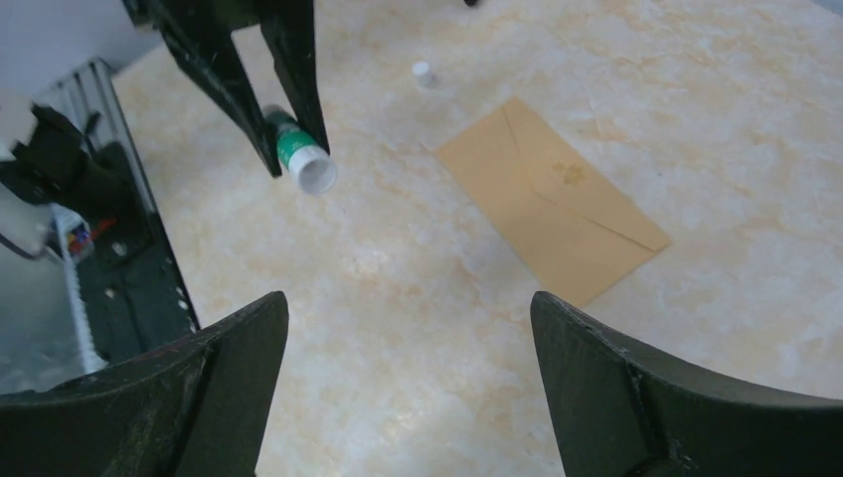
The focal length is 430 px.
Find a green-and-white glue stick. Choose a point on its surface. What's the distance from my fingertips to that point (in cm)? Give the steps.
Where the fingertips would meet: at (410, 301), depth ≈ 14.9 cm
Green-and-white glue stick: at (305, 159), depth ≈ 18.9 cm
Forward = object depth - fingertip depth = 18.9 - 14.9 = 4.0 cm
Right of the fingertips ≈ -4.7 cm
Down from the fingertips ≈ -5.7 cm
Straight-line distance = √(forward² + right² + down²) = √(4.0² + (-4.7)² + (-5.7)²) = 8.4 cm
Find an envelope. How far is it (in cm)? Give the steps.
Pixel: (578, 233)
Edge pixels: (504, 237), (590, 166)
Size in the image = √((590 - 504)² + (237 - 166)²) = 112 px
Physical size ≈ 11.0 cm
Depth = focal length × physical size / size in the image = 430 × 11.0 / 112 = 42.2 cm
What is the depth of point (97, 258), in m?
0.513
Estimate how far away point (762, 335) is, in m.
0.328
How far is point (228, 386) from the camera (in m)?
0.099
